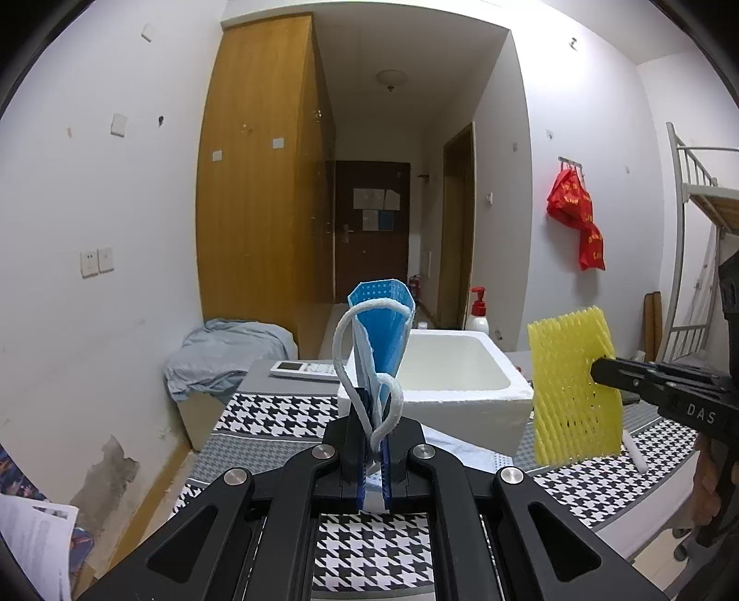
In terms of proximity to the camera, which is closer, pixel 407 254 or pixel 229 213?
pixel 229 213

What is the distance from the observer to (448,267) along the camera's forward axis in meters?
2.92

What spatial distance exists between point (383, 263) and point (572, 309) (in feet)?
9.35

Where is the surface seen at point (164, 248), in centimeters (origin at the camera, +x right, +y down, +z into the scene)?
(-97.5, -34.2, 104.9)

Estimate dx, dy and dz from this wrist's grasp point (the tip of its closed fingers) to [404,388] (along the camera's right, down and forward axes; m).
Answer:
(0.046, 0.059, 0.262)

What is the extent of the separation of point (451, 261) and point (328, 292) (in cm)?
141.7

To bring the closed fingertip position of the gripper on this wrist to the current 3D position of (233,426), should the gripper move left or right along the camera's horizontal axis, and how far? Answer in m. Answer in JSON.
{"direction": "left", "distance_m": 0.227}

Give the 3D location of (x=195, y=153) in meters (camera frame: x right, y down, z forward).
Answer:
(-0.983, -0.937, 1.152)

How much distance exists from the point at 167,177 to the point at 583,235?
7.492ft

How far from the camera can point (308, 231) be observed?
1824 millimetres

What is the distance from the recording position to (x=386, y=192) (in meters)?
3.69

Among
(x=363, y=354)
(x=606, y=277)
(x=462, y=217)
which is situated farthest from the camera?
(x=462, y=217)

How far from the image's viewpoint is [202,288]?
1.44 metres

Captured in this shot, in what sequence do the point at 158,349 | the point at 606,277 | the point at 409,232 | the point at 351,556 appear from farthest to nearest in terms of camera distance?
the point at 409,232 > the point at 606,277 > the point at 158,349 > the point at 351,556

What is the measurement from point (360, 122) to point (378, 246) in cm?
182.8

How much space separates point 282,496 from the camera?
0.198 feet

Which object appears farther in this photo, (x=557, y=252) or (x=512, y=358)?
(x=557, y=252)

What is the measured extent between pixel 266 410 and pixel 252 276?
1.16 metres

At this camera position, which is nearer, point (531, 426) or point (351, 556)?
point (351, 556)

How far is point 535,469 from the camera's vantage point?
31.1 centimetres

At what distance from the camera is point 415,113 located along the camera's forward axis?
279.2cm

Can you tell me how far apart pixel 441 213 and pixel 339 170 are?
5.438ft

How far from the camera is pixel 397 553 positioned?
21.8 centimetres

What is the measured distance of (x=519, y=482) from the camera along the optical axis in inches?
2.41

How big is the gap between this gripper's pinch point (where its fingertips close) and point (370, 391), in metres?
0.04

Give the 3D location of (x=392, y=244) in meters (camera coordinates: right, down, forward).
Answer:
(0.300, -1.092, 3.922)

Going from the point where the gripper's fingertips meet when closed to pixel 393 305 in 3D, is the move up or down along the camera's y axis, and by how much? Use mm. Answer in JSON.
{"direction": "up", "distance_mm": 40}
